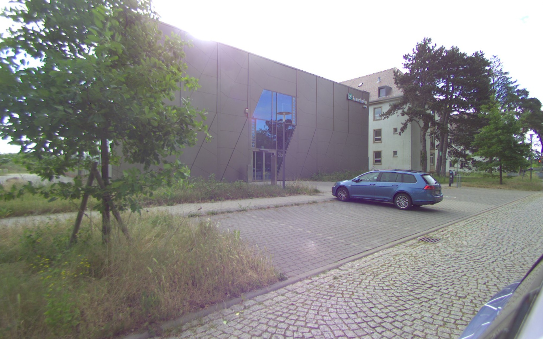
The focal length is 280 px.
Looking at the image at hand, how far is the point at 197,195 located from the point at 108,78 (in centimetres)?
820

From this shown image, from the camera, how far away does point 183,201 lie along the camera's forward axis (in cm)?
1070

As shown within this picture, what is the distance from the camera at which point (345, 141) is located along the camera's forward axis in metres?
30.3

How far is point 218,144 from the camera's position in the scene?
66.2ft

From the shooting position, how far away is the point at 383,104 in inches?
1754

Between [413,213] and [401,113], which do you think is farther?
[401,113]

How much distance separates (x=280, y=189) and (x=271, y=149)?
375 inches

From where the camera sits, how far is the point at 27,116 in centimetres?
325

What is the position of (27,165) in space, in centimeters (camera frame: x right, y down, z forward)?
(-416, -2, 486)

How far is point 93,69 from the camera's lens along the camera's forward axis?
9.64 feet

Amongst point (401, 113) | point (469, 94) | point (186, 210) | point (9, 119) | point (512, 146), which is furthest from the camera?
point (401, 113)

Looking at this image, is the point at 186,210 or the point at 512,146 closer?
the point at 186,210

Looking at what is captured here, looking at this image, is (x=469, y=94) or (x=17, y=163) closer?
(x=17, y=163)

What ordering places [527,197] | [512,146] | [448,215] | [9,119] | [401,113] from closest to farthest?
[9,119]
[448,215]
[527,197]
[512,146]
[401,113]

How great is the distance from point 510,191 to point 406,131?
23.4 metres

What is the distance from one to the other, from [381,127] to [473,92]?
13.2 metres

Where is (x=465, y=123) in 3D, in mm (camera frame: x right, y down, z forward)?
(24011, -4979, 34146)

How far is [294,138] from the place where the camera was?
996 inches

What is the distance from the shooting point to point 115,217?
21.5ft

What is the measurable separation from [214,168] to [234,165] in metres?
1.74

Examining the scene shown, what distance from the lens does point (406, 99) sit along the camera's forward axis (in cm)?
3779

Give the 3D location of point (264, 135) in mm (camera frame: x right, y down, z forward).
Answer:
(-577, -5307, 50110)

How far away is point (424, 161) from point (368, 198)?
30.7 m
